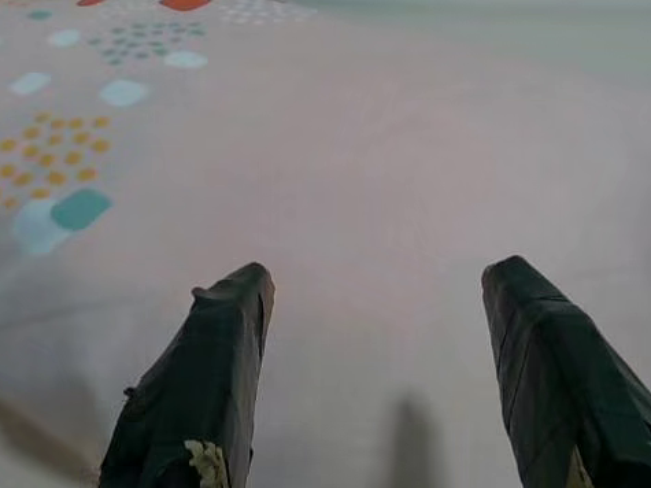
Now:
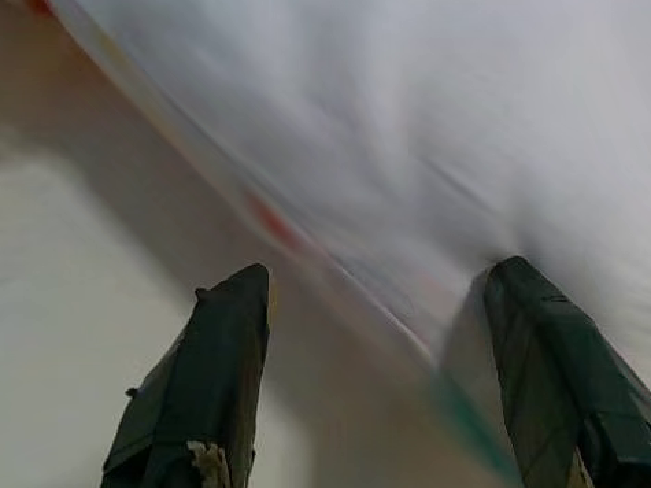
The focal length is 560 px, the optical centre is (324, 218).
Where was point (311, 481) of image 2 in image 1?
out of view
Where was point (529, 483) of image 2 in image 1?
on the gripper
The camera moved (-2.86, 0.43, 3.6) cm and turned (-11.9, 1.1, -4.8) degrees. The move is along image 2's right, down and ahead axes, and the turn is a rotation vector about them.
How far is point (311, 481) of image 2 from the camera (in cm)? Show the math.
Match in image 1: out of view, so can't triangulate
Estimated depth ≈ 20.6 cm
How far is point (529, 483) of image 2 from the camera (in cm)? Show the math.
Match in image 1: it moves with the camera, so can't triangulate
Estimated depth ≈ 8.3 cm
